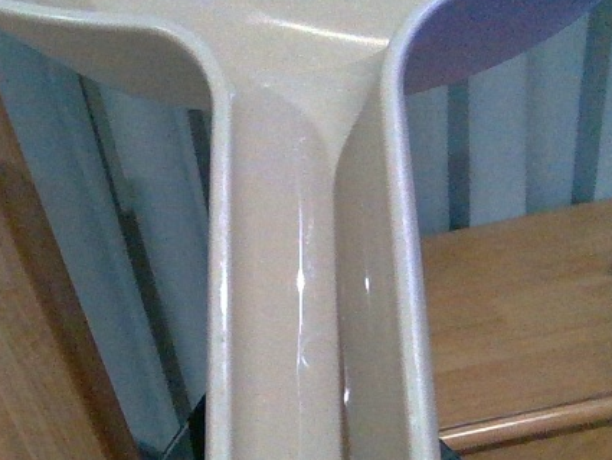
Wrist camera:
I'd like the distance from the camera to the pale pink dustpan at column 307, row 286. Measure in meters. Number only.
0.090

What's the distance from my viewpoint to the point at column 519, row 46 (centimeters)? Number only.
11.6

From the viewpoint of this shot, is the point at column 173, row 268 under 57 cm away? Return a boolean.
False

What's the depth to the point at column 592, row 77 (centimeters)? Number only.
83.0

